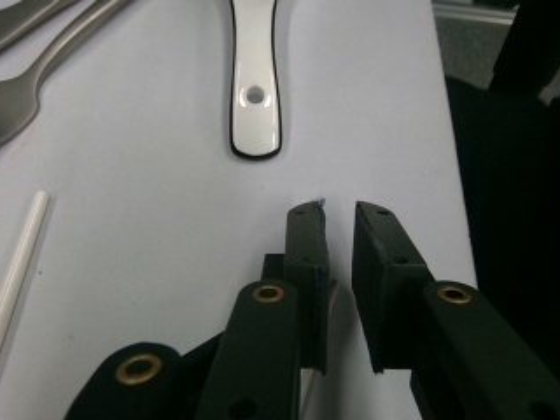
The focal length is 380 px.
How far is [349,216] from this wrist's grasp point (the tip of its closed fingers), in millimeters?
14

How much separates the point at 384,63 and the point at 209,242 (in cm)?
9.8

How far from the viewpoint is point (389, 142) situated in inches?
5.31

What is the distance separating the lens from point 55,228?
0.121 metres

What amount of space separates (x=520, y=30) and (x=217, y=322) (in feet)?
1.204

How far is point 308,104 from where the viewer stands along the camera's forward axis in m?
0.141

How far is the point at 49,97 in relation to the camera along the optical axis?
14.1cm

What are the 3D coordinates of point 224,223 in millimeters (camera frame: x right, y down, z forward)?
(-17, 4, 122)

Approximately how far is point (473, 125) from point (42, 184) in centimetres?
22.2

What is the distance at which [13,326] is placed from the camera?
110 millimetres

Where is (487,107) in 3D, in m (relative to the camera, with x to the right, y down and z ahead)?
(0.132, -0.065, 0.233)

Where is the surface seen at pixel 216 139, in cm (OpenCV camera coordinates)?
(-2.2, -2.5, 13.5)

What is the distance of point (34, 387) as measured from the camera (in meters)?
0.104

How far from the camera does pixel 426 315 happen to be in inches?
2.42

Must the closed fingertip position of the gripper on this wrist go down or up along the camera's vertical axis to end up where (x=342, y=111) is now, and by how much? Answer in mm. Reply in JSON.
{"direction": "up", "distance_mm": 44}

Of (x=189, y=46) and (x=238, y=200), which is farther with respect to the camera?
(x=189, y=46)

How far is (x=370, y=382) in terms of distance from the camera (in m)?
0.104

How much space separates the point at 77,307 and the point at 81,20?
4.43 inches

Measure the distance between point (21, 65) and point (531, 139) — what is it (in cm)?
26.0

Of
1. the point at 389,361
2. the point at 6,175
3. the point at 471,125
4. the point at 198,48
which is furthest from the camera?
the point at 471,125

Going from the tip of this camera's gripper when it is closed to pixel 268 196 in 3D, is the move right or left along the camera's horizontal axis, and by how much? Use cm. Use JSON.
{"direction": "left", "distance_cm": 2.1}

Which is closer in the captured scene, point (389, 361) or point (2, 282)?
point (389, 361)

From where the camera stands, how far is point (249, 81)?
12.9 cm

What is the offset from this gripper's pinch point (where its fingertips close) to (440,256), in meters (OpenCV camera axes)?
(0.034, 0.007, 0.005)

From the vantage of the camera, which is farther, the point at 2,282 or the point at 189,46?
the point at 189,46

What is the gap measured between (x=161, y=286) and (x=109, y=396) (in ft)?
0.215

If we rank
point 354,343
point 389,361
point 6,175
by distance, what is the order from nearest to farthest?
point 389,361 → point 354,343 → point 6,175
